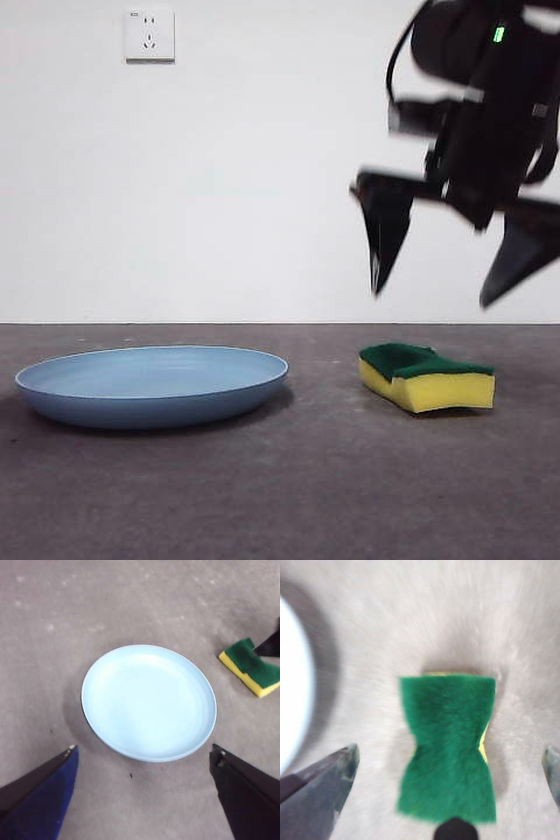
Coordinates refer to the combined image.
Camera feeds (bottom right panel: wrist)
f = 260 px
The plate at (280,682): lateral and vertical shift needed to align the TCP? Left 0.142 m, up 0.006 m
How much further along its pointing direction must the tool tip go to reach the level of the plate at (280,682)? 0.095 m
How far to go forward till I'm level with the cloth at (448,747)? 0.035 m
